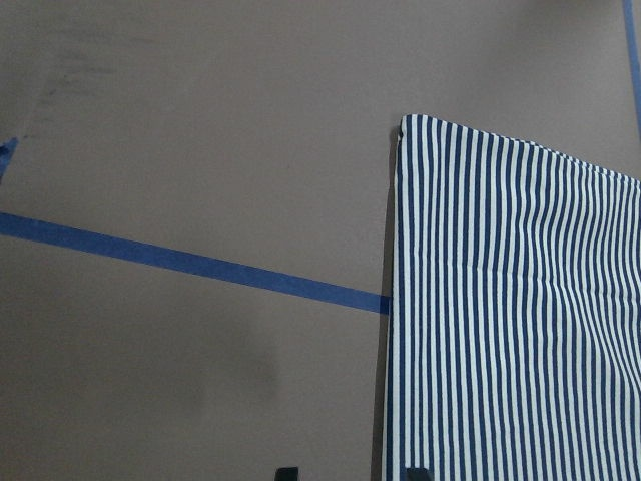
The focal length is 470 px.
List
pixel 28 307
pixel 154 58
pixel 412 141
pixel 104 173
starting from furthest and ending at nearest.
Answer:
1. pixel 412 141
2. pixel 154 58
3. pixel 104 173
4. pixel 28 307

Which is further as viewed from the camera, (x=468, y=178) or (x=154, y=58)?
(x=468, y=178)

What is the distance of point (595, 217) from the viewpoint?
307 mm

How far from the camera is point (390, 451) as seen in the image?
22.6cm

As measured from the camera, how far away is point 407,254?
26.0cm

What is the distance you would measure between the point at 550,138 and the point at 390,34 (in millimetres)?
132

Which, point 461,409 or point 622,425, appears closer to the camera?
point 461,409

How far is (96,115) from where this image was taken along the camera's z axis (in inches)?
9.38

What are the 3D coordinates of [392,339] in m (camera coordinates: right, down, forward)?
(0.037, 0.050, 0.243)

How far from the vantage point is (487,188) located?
29.0 centimetres

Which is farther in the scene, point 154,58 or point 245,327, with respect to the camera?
point 154,58

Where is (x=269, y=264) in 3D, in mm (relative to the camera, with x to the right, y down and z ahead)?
(-26, 11, 239)

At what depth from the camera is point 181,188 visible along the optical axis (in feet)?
0.78

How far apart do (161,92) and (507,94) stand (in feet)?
0.75

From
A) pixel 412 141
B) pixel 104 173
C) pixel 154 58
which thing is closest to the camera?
pixel 104 173

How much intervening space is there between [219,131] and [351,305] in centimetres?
11.8

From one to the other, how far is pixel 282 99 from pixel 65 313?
0.16 meters

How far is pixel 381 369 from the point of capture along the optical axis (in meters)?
0.24

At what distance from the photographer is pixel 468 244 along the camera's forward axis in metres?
0.28

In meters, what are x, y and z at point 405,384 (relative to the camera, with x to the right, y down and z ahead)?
(0.043, 0.072, 0.237)

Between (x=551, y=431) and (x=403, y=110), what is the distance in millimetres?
205

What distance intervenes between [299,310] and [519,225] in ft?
0.49

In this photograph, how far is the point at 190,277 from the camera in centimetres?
22.6
